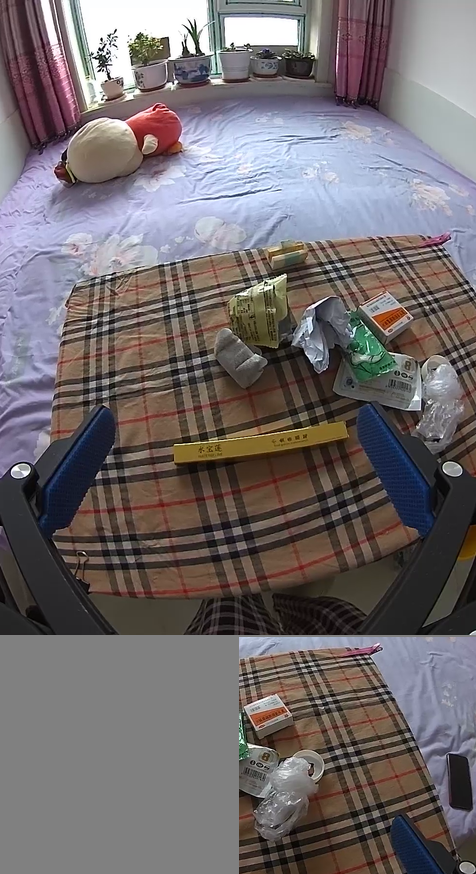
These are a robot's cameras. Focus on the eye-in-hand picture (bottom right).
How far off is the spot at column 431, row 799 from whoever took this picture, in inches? about 11.5 in
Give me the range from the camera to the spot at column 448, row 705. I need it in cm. about 76.0 cm
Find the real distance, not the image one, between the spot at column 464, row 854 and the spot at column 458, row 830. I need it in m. about 0.631 m
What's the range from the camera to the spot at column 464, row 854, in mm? about 1036 mm
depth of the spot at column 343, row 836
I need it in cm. about 24.9 cm
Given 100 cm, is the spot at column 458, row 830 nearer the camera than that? yep
